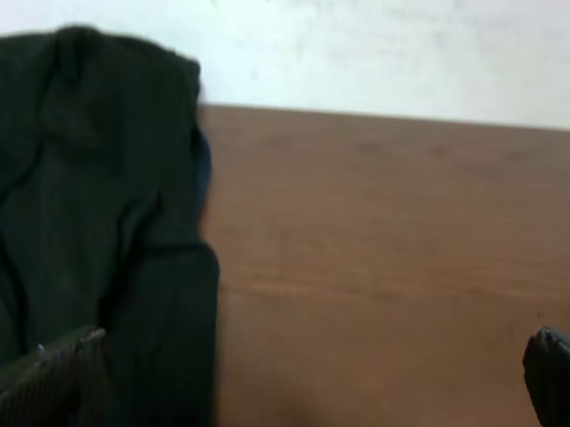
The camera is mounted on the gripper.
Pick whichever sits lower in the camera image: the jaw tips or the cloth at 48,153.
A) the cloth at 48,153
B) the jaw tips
B

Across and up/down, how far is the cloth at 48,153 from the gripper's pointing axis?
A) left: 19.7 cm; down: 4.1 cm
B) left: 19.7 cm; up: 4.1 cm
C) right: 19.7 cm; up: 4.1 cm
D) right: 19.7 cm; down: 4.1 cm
A

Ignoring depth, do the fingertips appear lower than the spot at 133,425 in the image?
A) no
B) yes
A

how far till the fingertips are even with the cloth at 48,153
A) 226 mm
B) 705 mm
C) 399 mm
A

